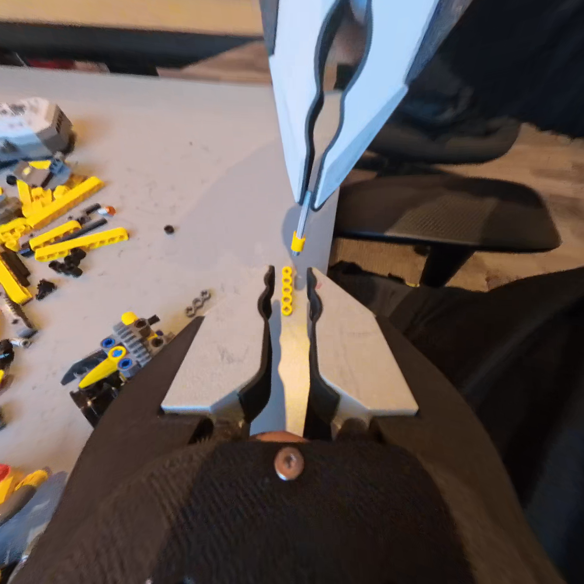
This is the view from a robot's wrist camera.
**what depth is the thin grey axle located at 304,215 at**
5.6 in

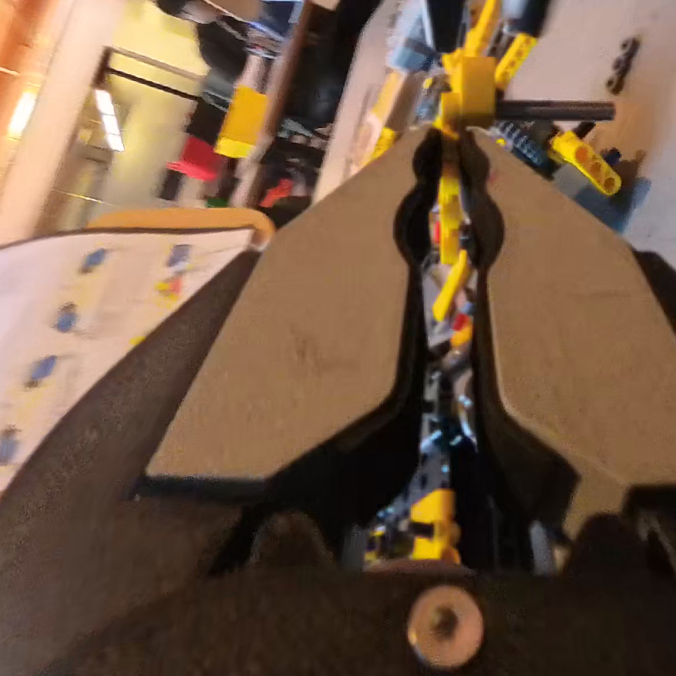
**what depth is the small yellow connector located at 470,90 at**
5.0 in

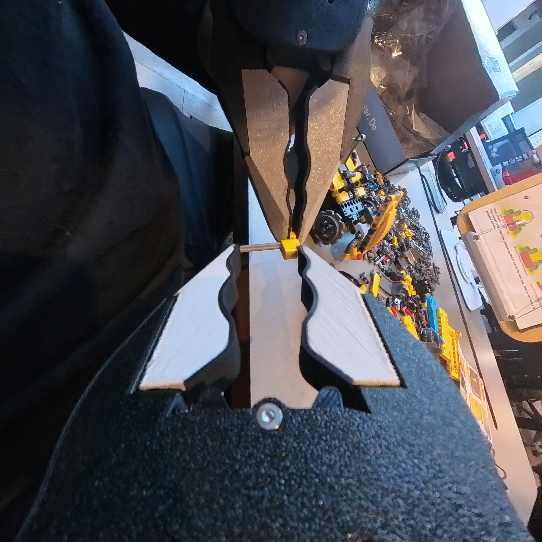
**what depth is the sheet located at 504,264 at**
19.6 in

